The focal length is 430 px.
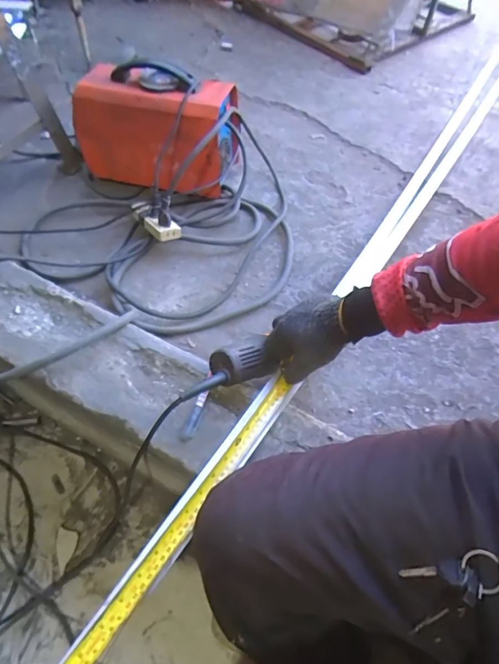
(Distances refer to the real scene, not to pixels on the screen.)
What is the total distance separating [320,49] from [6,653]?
1719 millimetres

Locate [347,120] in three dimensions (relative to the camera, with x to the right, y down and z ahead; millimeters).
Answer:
(262, -568, 1155)

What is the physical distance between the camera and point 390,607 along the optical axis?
0.37 m

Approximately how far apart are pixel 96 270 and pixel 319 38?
1202 mm

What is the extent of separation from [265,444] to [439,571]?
0.25m

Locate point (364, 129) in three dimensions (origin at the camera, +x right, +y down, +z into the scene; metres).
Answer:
(0.300, -0.530, 1.126)

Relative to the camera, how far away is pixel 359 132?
1.12m

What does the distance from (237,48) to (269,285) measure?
99.2 centimetres

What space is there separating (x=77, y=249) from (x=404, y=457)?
0.75 m

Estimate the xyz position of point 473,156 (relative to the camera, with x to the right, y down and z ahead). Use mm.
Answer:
(568, -446, 1090)

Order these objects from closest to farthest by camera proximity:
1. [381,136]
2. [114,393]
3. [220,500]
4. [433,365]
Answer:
[220,500]
[114,393]
[433,365]
[381,136]

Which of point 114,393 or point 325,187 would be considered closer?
point 114,393

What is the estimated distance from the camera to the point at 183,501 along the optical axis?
1.566 feet

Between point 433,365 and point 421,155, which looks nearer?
point 433,365

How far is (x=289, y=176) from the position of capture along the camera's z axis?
1026mm

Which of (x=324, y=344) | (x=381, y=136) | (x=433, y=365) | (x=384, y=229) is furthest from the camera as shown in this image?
(x=381, y=136)

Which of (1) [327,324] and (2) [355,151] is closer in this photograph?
(1) [327,324]

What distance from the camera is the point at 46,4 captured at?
4.709 ft

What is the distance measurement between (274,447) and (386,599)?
21.9 centimetres

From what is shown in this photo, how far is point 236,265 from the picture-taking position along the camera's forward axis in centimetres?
87.0

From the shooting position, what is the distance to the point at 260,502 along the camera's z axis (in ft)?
1.33

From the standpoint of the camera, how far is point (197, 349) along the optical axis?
0.75 meters

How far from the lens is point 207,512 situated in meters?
0.43
